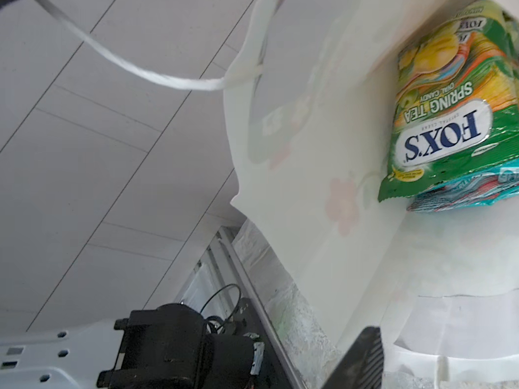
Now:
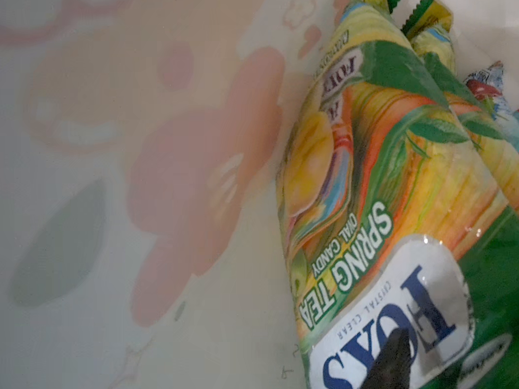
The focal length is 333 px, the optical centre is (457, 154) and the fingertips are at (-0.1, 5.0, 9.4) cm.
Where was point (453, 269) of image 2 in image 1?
[488, 115]
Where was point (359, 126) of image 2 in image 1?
[473, 50]
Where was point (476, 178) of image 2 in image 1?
[510, 90]
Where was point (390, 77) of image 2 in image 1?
[494, 37]
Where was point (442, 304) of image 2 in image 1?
[478, 126]
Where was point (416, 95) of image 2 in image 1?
[501, 50]
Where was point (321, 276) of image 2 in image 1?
[423, 103]
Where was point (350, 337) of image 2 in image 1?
[427, 130]
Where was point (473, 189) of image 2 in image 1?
[508, 92]
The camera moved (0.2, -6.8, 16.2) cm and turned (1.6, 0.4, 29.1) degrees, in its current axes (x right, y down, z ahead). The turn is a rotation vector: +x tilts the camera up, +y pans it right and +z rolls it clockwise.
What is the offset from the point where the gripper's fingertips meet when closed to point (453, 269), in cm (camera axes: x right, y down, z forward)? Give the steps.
Match in image 1: (488, 115)
Lens distortion: small, but non-square pixels can throw off triangulation
Depth by eye ≈ 9.8 cm
Right of the camera ≈ -0.1 cm
Down from the camera ≈ 3.2 cm
From the fingertips = (right, down, depth) - fingertips = (-0.1, 3.2, 9.8) - (-0.1, 5.0, 9.4) = (0.0, -1.8, 0.4) cm
Would the fingertips close on that exact spot? maybe
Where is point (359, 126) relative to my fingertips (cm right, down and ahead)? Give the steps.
Match in image 1: (473, 50)
Lens distortion: small, but non-square pixels can throw off triangulation
Depth by eye ≈ 12.9 cm
Right of the camera = (x - centre x) * depth / focal length = (359 - 457) * 12.9 / 333 = -3.8 cm
Down from the camera = (y - centre y) * depth / focal length = (126 - 154) * 12.9 / 333 = -1.1 cm
From the fingertips = (right, down, depth) - fingertips = (-3.8, -1.1, 12.9) - (-0.1, 5.0, 9.4) = (-3.7, -6.1, 3.5) cm
Would the fingertips close on that exact spot? no
